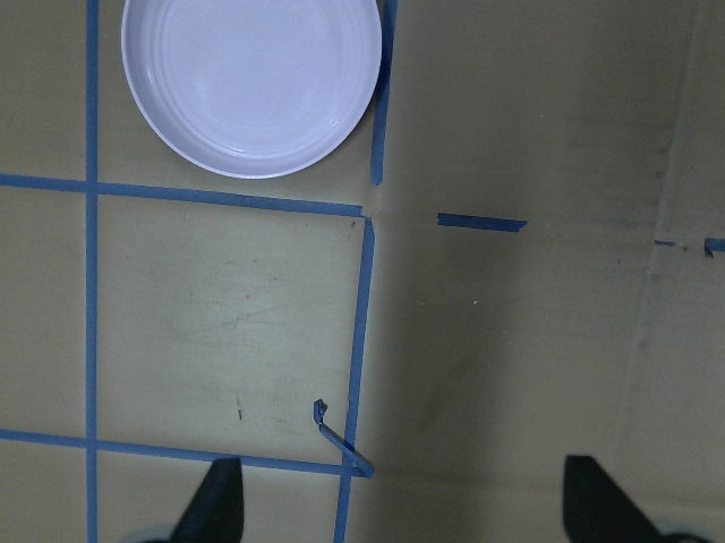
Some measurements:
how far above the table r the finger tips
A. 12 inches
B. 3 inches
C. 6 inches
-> A
